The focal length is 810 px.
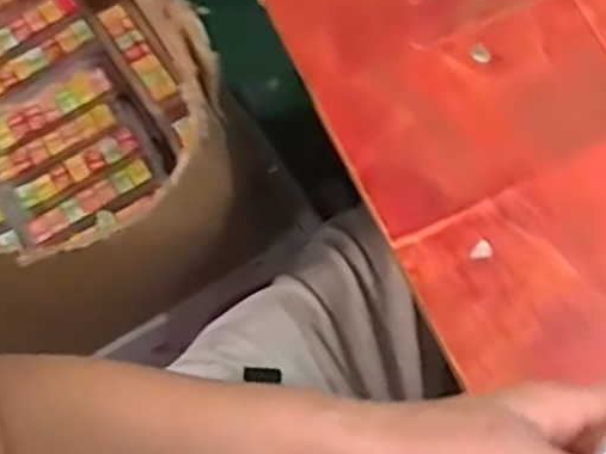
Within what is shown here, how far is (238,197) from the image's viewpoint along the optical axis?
89.0 centimetres

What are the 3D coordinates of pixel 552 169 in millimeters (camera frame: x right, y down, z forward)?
(150, -35, 475)

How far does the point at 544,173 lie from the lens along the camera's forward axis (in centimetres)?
47.4

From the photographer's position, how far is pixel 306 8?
0.531m

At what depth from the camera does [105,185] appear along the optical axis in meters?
0.784

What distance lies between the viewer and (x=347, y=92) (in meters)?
0.509

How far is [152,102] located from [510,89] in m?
0.443

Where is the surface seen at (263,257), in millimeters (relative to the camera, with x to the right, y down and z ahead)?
(-40, 32, 870)

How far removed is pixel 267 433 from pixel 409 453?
0.065m

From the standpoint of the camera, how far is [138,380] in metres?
0.386

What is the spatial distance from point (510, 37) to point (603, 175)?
110 mm

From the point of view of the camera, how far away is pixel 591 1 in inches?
20.19

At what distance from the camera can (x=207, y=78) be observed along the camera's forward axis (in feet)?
1.897

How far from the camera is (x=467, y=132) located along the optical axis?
49.2 centimetres

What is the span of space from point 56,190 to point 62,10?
0.207m

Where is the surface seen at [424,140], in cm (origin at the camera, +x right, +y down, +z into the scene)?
(7.5, -5.3, 49.2)
